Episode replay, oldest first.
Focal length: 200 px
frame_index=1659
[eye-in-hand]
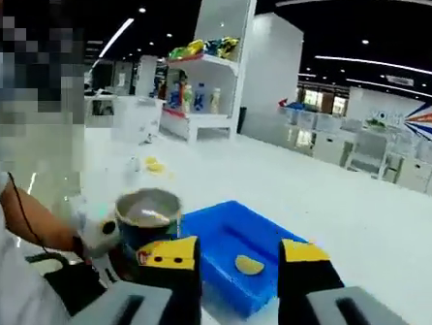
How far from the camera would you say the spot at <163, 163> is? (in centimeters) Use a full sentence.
From where the picture was taken, the spot at <163, 163> is about 85.2 cm away.
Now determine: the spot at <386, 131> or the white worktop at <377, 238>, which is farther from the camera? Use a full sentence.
Of the spot at <386, 131> and the white worktop at <377, 238>, the one sitting further away is the spot at <386, 131>.
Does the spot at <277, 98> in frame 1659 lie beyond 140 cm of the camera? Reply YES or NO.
YES
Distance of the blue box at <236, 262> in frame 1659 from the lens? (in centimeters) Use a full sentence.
From the lens, the blue box at <236, 262> in frame 1659 is about 35.8 cm away.
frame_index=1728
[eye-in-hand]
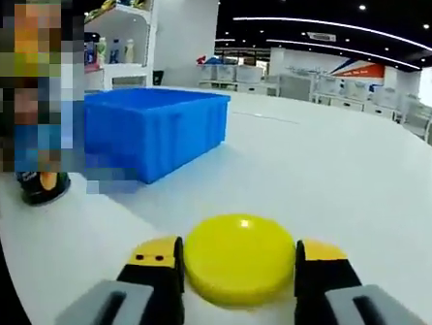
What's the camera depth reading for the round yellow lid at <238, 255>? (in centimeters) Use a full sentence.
The round yellow lid at <238, 255> sits 9.5 cm from the camera.
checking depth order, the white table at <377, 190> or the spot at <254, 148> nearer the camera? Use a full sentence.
Comparing the white table at <377, 190> and the spot at <254, 148>, the smaller distance from the camera belongs to the white table at <377, 190>.
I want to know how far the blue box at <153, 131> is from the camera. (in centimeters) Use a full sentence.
The distance between the lens and the blue box at <153, 131> is 17.7 cm.
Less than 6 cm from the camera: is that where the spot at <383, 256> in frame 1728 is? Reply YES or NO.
NO
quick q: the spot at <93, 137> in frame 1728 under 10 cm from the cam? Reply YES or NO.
NO
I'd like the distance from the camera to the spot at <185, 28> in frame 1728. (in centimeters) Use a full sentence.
Measured from the camera, the spot at <185, 28> in frame 1728 is 251.6 cm away.
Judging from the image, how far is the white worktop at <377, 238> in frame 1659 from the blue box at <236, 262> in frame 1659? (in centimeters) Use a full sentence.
The vector from the white worktop at <377, 238> in frame 1659 to the blue box at <236, 262> in frame 1659 has a length of 40.3 cm.
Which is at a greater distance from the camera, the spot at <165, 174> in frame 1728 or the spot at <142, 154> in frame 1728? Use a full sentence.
Comparing the spot at <165, 174> in frame 1728 with the spot at <142, 154> in frame 1728, the object at greater depth is the spot at <165, 174> in frame 1728.
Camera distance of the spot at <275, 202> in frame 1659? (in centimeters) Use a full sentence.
The range from the camera to the spot at <275, 202> in frame 1659 is 61.9 cm.
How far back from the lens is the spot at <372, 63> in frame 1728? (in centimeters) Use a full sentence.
From the lens, the spot at <372, 63> in frame 1728 is about 402.0 cm away.
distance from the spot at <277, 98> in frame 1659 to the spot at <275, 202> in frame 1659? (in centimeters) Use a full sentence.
distance from the spot at <277, 98> in frame 1659 to the spot at <275, 202> in frame 1659 is roughly 276.1 cm
